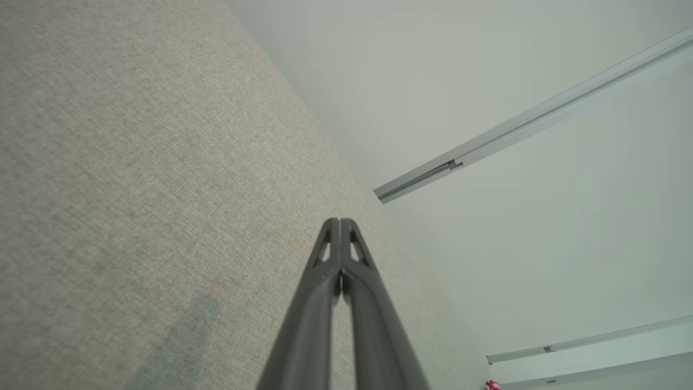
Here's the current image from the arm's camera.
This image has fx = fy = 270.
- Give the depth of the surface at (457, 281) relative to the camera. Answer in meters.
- 0.972 m
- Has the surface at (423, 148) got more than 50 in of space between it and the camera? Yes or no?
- No
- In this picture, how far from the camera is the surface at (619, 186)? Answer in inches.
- 28.1 in
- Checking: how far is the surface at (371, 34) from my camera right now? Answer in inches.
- 21.7 in
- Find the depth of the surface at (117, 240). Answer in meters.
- 0.122 m
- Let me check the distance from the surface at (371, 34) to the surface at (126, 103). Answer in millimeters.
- 533 mm
